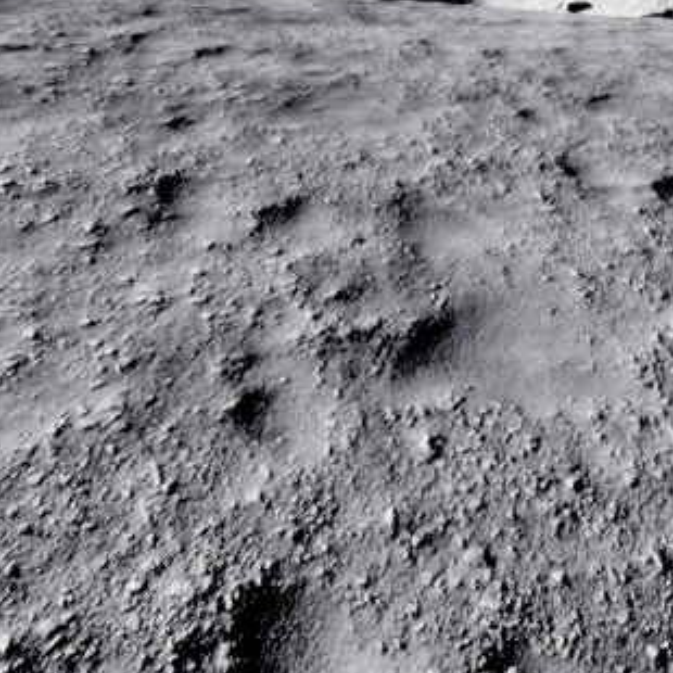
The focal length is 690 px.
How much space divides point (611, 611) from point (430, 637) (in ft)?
3.01

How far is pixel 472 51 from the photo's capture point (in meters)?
9.96

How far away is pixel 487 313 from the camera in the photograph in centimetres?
514

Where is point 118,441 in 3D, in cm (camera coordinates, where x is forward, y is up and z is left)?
(399, -57, 121)

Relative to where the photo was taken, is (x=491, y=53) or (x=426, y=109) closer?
(x=426, y=109)

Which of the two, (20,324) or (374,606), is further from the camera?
(20,324)

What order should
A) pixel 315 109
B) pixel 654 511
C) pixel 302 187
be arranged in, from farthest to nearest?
1. pixel 315 109
2. pixel 302 187
3. pixel 654 511

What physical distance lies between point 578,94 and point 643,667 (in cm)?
767

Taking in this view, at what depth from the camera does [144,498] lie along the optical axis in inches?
146

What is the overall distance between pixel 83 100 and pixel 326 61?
3248mm

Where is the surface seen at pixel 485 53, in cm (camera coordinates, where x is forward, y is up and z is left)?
(994, 423, -222)

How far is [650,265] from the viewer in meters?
5.83

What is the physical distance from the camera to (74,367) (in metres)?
4.39

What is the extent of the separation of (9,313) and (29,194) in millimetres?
1609

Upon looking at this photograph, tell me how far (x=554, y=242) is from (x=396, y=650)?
12.9 ft

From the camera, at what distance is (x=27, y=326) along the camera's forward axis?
4.64 metres

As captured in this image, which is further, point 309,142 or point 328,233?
point 309,142

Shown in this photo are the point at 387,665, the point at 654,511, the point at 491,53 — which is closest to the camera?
the point at 387,665

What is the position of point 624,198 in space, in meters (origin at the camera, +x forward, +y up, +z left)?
(6.75, 1.40, -2.88)

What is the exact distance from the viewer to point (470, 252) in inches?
227

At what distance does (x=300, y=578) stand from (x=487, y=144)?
5.52 meters

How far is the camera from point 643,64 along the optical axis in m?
10.3

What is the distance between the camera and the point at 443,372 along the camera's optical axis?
4.62 m
